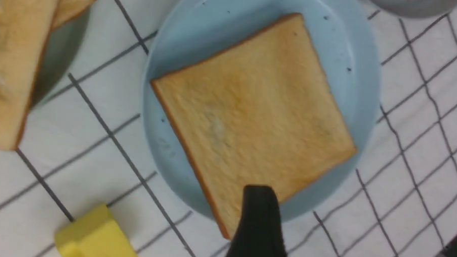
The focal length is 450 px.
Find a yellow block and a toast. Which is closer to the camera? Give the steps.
Yellow block: at (91, 242), depth: about 25.4 cm
Toast: at (248, 104), depth: about 29.2 cm
Comparison: 25.4 < 29.2
Closer: yellow block
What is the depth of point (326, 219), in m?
0.361
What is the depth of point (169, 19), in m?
0.270
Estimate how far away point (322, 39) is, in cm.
33.7
